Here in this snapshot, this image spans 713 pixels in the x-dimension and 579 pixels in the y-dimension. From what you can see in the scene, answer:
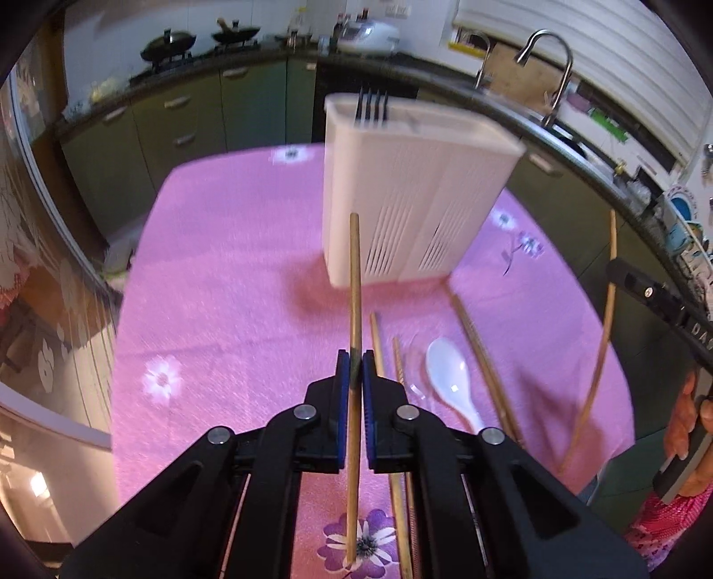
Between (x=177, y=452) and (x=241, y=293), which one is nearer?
(x=177, y=452)

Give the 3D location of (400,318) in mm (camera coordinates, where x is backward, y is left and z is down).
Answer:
(-250, -43, 24)

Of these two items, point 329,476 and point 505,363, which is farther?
point 505,363

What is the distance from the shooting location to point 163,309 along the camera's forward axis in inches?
8.68

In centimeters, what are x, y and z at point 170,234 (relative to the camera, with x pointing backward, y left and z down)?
(-27.6, 22.5, -7.1)

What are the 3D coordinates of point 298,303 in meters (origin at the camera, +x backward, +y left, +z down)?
(-0.246, 0.050, 0.010)

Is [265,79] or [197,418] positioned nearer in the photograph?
[197,418]

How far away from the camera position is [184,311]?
0.734ft

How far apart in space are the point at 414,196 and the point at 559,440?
0.27m

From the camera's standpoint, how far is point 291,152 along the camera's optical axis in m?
0.41

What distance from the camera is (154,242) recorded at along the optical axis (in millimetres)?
266

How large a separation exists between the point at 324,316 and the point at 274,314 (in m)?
0.04

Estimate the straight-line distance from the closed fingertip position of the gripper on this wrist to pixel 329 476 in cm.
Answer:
10.6

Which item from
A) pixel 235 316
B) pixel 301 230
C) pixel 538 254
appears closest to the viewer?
pixel 235 316

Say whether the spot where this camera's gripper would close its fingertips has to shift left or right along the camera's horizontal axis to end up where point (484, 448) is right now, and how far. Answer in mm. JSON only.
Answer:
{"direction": "right", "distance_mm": 37}

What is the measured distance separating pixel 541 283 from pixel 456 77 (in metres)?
1.28

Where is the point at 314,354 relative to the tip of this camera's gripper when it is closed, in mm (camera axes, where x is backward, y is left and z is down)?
(-89, 32, 16)

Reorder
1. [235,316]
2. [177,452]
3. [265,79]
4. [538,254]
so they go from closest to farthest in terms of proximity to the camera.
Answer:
[177,452] → [235,316] → [538,254] → [265,79]

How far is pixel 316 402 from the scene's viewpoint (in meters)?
0.09

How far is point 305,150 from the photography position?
1.365 feet

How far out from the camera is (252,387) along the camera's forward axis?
196 mm

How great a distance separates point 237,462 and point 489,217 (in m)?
0.42

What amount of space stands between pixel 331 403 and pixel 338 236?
141 mm

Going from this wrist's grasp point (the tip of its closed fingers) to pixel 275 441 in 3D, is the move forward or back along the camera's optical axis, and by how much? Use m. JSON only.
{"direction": "back", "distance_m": 0.065}

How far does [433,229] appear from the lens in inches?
8.40

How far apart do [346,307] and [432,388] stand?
105 mm

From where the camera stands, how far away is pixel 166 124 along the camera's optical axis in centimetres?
92.6
